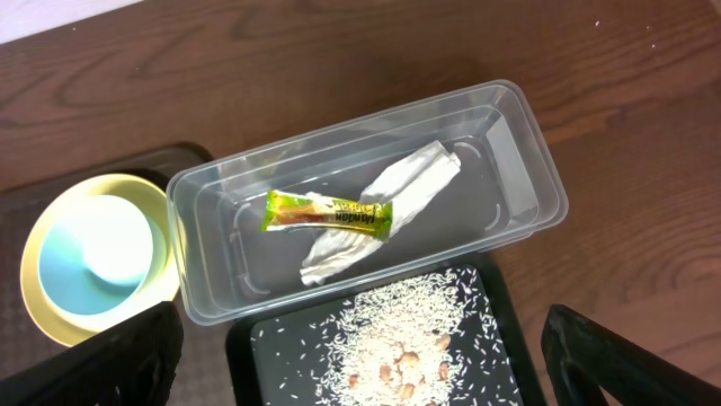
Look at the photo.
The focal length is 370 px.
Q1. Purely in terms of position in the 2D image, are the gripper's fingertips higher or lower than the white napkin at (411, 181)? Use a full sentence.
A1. The gripper's fingertips are lower in the 2D image.

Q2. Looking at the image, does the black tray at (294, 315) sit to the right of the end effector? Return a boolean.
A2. False

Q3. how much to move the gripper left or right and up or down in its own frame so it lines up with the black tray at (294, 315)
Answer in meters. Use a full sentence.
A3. The in-plane displacement from the gripper axis to the black tray at (294, 315) amounts to 0.067 m left and 0.194 m down.

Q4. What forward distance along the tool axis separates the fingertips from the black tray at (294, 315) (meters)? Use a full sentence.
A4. Measured along the approach axis, the fingertips are short of the black tray at (294, 315) by 0.224 m.

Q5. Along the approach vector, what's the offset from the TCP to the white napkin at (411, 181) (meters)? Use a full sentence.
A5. The forward distance from the fingertips along the tool axis to the white napkin at (411, 181) is 0.282 m.

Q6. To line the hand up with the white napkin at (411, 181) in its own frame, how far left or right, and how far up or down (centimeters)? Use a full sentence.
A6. In the tool frame, pointing the fingers straight at the white napkin at (411, 181) calls for a shift of 5.4 cm right and 6.7 cm down.

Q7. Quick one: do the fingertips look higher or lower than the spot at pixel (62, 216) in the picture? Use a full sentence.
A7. The fingertips are lower in the picture.

